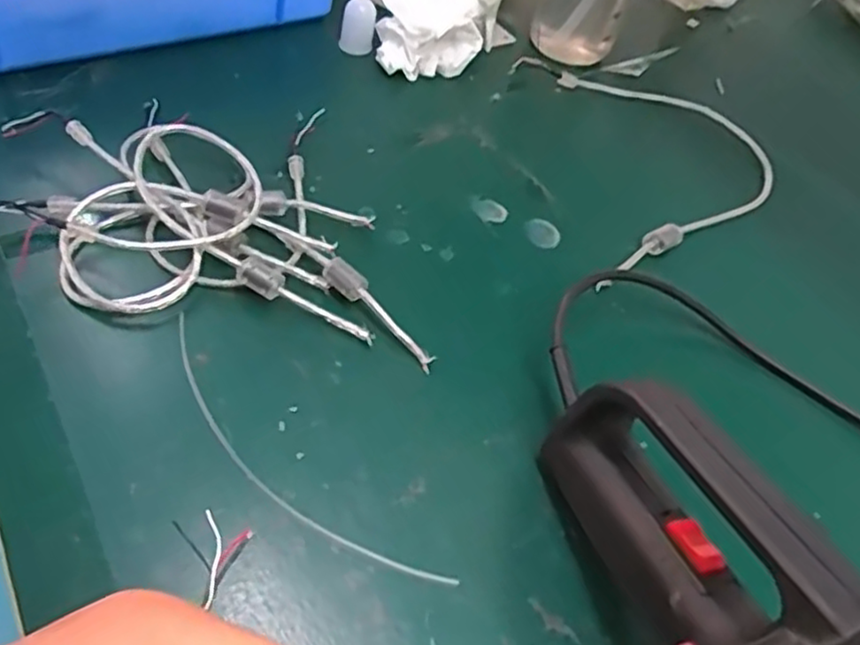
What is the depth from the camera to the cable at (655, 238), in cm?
52.8
